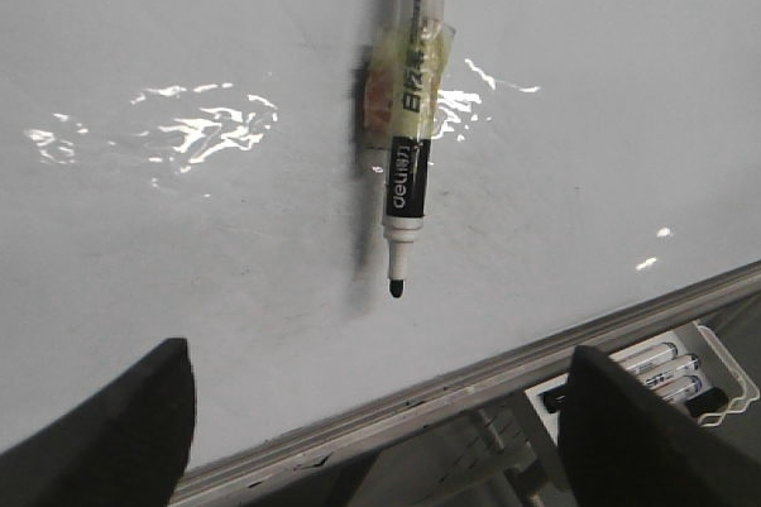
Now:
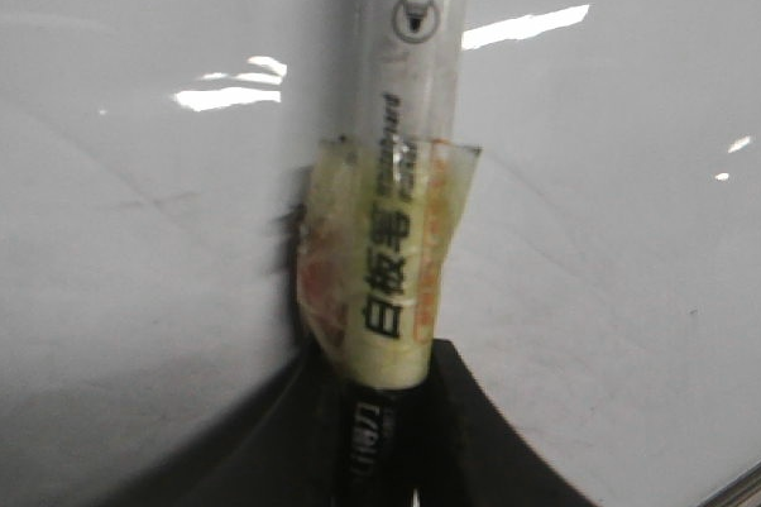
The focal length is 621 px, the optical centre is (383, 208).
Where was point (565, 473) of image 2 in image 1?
[497, 269]
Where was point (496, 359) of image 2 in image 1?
[462, 182]
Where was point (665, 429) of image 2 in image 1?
[558, 259]
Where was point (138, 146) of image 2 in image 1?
[310, 18]
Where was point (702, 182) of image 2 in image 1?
[581, 106]
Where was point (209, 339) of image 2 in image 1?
[326, 123]
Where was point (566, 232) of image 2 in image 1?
[504, 116]
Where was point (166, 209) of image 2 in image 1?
[317, 51]
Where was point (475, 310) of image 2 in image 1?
[453, 148]
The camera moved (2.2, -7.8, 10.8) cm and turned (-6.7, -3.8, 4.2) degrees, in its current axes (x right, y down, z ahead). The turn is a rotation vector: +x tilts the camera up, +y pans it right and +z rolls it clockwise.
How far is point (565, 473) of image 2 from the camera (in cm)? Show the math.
In image 1: (497, 269)
Lens distortion: small
Without the rotation = (497, 269) rotated by (6.7, 3.8, -4.2) degrees = (541, 186)
Shift in y = 186 - 473 = -287 px
Pixels from centre = 186 - 208 = -22 px
Depth = (focal length * move down - pixels from centre * move ahead) / shift = (621 * (-7.8) - (-22) * 10.8) / (-287) = (-4843.8 - (-237.6)) / (-287) = -4606.2 / (-287) = 16.0 cm
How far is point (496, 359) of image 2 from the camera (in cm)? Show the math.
In image 1: (462, 182)
Lens distortion: small
Without the rotation = (462, 182) rotated by (6.7, 3.8, -4.2) degrees = (501, 100)
Shift in y = 100 - 359 = -259 px
Pixels from centre = 100 - 208 = -108 px
Depth = (focal length * move down - pixels from centre * move ahead) / shift = (621 * (-7.8) - (-108) * 10.8) / (-259) = (-4843.8 - (-1166.4)) / (-259) = -3677.4 / (-259) = 14.2 cm
